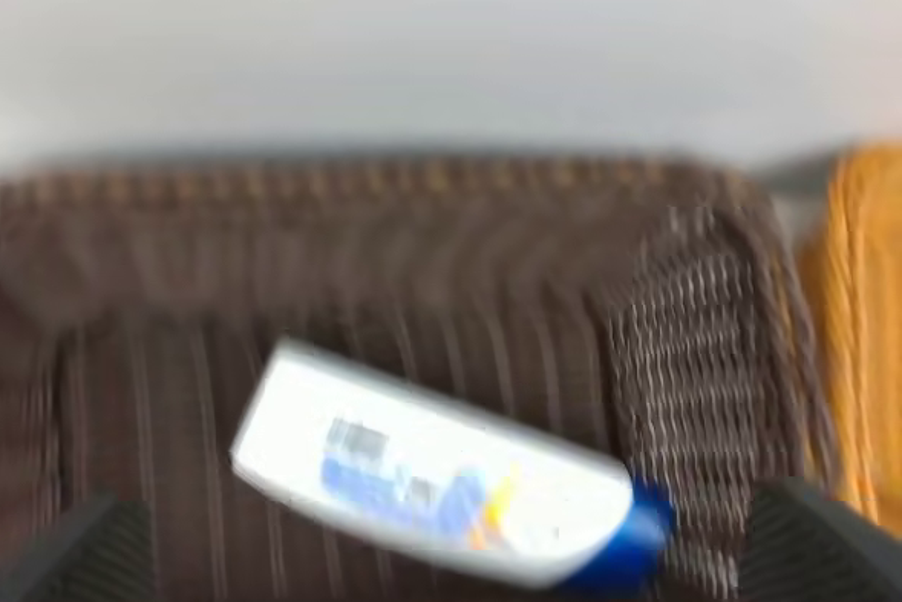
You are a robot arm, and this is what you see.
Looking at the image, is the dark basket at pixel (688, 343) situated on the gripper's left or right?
Right.
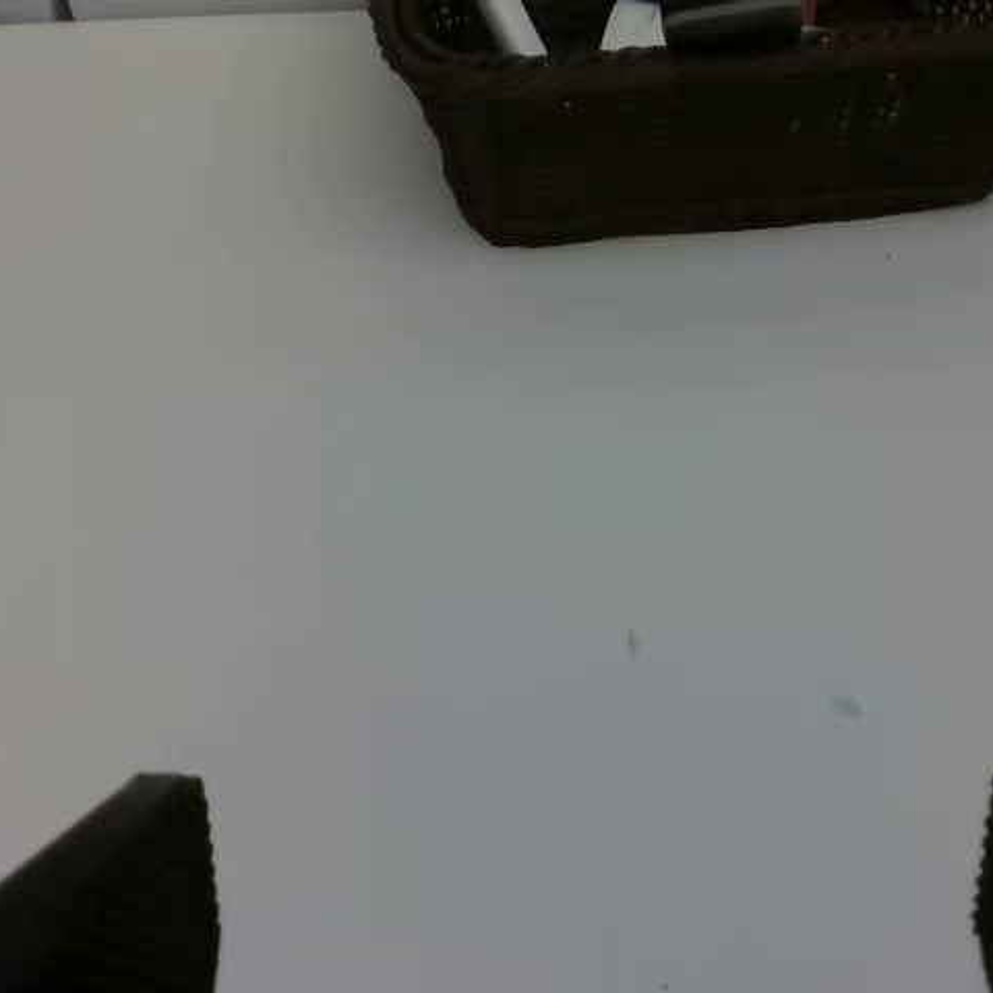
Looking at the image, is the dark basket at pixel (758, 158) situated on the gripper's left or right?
Right.
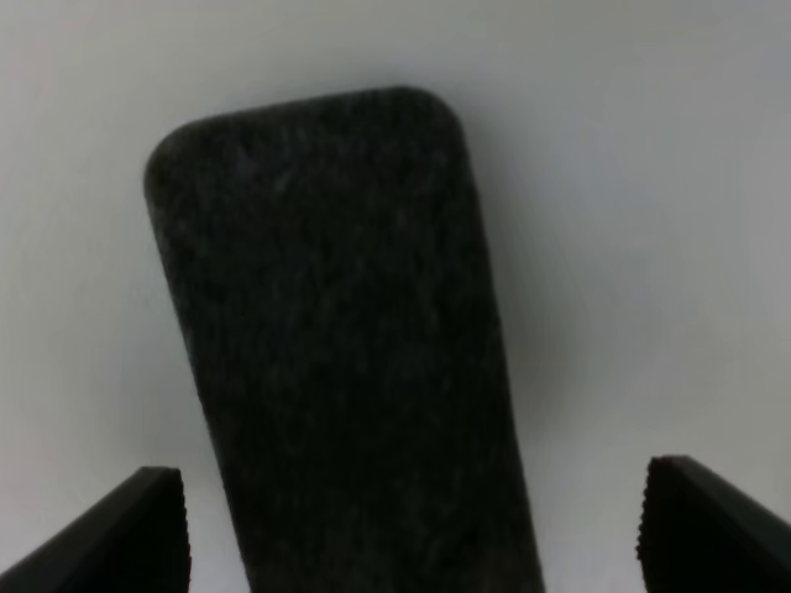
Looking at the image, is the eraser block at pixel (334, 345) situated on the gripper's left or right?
Left.
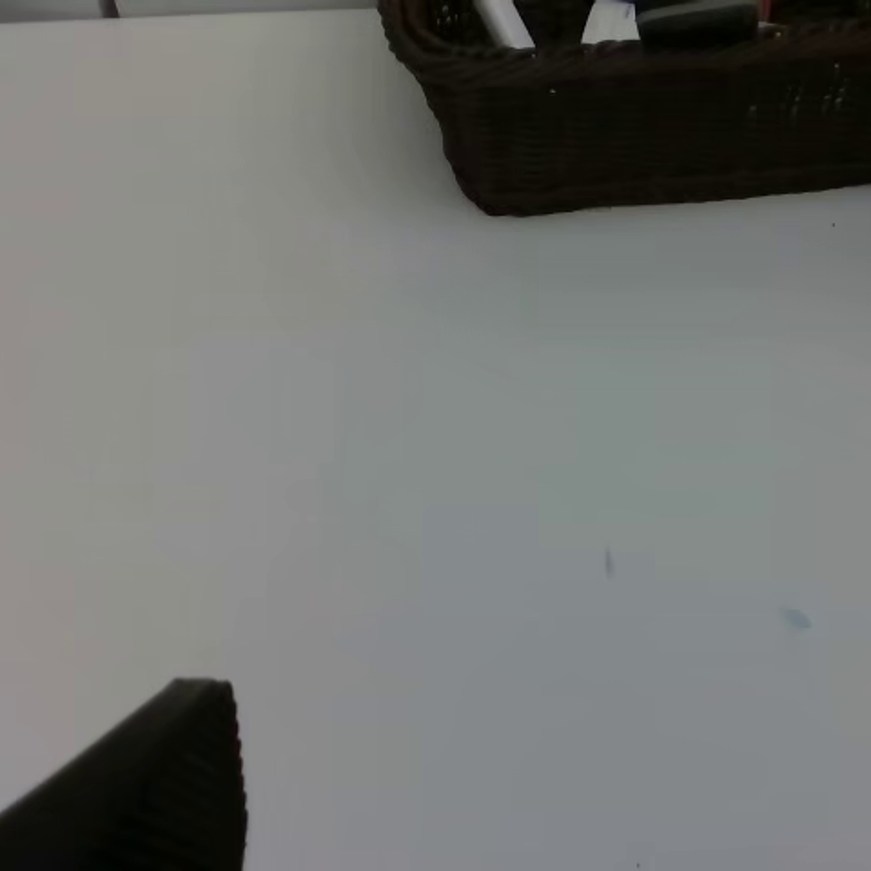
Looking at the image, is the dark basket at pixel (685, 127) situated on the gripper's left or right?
Right.
